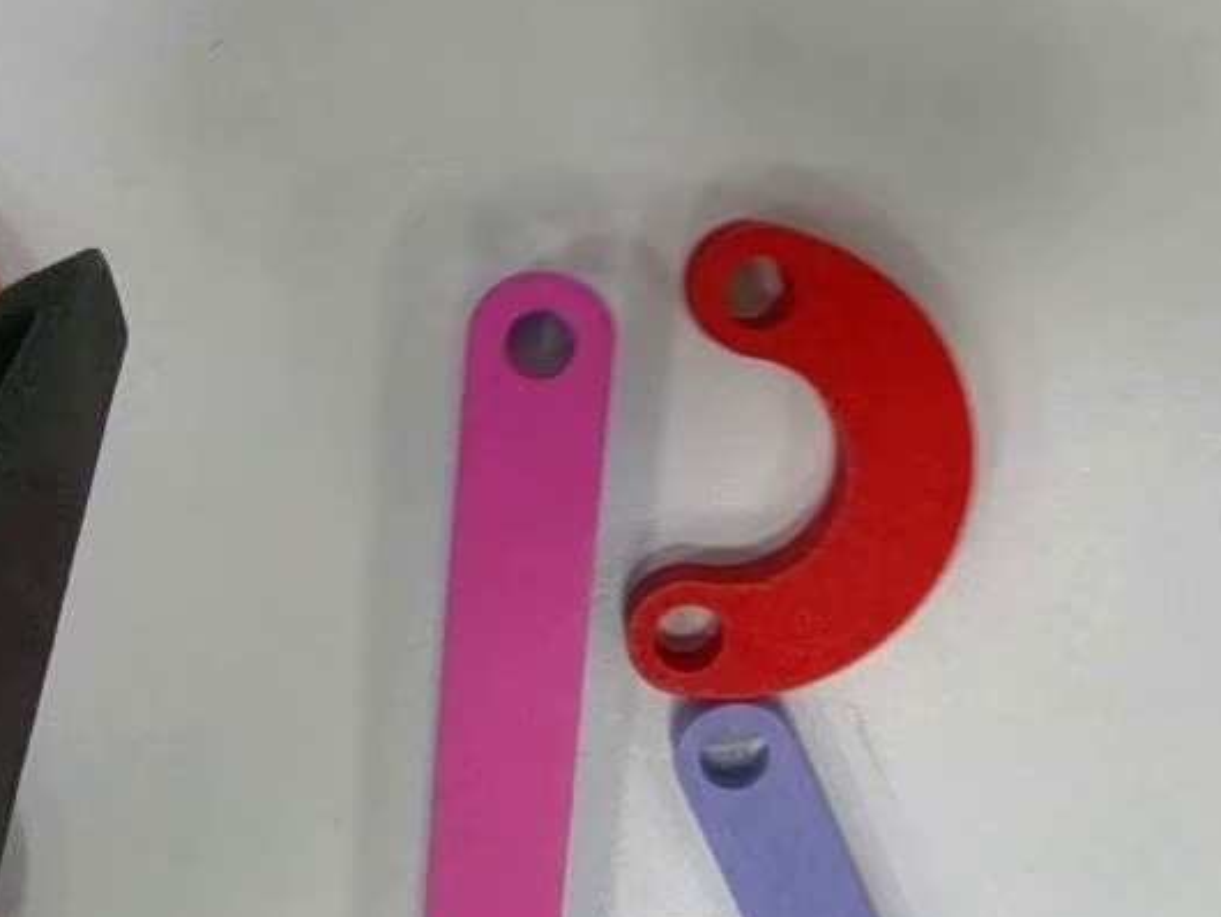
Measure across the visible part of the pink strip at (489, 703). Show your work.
True size ≈ 2.0 cm
Edge pixels: (440, 699), (580, 712)
Size in pixels = √((580 - 440)² + (712 - 699)²) = 141 px
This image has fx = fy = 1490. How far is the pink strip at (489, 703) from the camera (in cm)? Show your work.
Depth = focal length × true size / size in pixels = 1490 × 2.0 / 141 = 21.1 cm
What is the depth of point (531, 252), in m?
0.21
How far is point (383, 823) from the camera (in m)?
0.23
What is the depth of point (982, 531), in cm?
21.7
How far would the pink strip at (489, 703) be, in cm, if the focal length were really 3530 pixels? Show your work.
Depth = focal length × true size / size in pixels = 3530 × 2.0 / 141 = 50.1 cm
